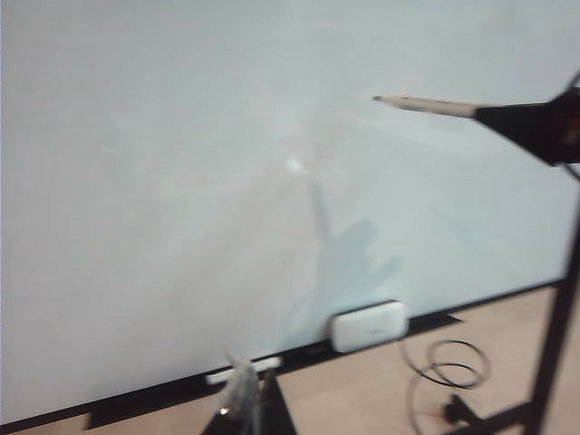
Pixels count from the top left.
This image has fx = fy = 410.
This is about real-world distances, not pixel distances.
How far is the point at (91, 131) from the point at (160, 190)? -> roughly 9.5 cm
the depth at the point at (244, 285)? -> roughly 57.5 cm
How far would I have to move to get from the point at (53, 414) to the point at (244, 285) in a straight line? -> roughly 29.9 cm
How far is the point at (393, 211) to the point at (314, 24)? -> roughly 28.6 cm
